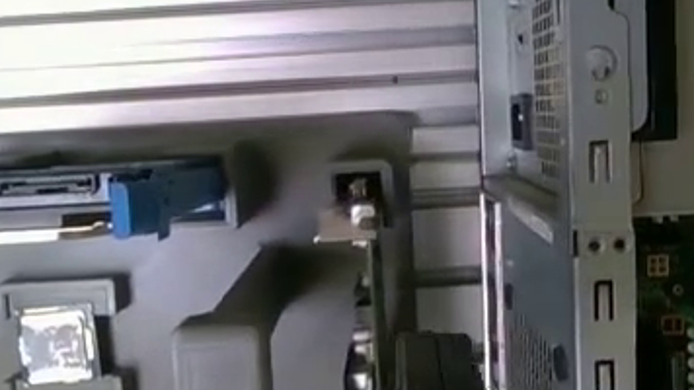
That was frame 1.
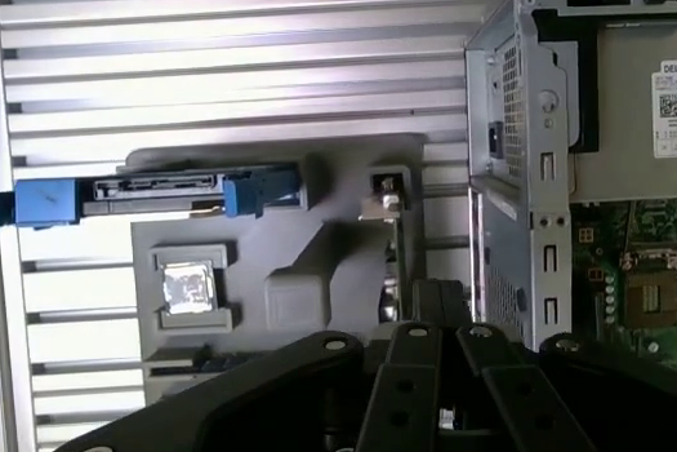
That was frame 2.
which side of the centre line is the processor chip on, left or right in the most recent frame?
left

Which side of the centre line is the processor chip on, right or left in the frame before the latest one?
left

